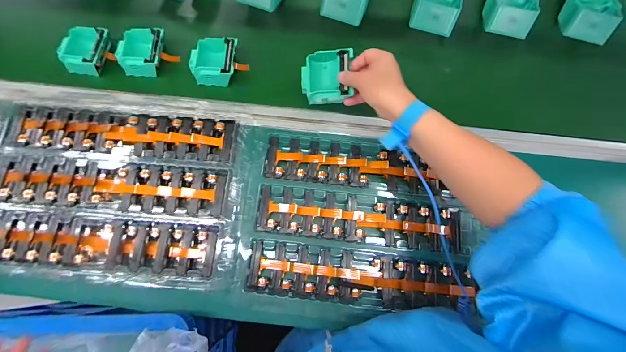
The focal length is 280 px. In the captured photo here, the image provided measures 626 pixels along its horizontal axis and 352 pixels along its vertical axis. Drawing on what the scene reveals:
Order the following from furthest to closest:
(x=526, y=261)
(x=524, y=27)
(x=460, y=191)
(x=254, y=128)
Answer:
1. (x=524, y=27)
2. (x=254, y=128)
3. (x=460, y=191)
4. (x=526, y=261)

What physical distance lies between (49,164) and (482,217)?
23.59 inches

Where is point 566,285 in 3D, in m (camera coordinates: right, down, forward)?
(0.204, 0.088, 0.225)

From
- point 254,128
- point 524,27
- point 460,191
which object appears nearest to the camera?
point 460,191

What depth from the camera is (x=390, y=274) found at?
0.405 meters

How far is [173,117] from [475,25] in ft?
2.109

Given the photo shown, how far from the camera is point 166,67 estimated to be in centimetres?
51.5

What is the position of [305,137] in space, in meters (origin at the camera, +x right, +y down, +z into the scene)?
(-0.013, -0.062, 0.452)

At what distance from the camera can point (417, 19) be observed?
52.0 cm

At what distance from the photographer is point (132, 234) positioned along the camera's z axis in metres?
0.399

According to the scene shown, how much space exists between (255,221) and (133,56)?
1.181 ft

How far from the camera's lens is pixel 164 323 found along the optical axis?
0.354 metres

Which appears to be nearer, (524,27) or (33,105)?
(33,105)

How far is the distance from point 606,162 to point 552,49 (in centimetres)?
24.5

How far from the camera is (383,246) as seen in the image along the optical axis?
41.4 centimetres

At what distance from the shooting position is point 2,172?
421 millimetres

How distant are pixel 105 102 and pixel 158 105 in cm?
8.3

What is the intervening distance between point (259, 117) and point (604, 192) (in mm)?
626

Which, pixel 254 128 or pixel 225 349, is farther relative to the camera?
pixel 225 349

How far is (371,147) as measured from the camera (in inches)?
17.73

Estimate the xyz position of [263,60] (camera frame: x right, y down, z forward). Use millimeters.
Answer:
(-95, -221, 535)

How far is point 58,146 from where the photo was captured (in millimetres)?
428

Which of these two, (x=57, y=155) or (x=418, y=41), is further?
(x=418, y=41)
